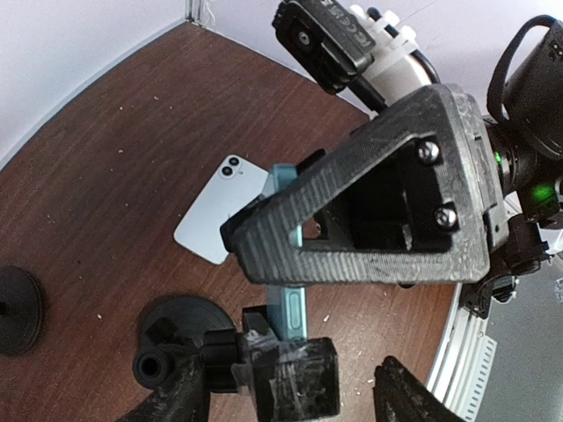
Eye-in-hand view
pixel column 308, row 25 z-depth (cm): 12
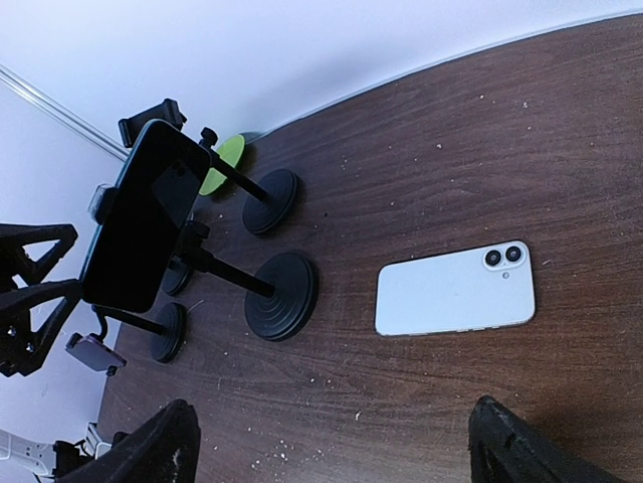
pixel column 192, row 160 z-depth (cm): 25
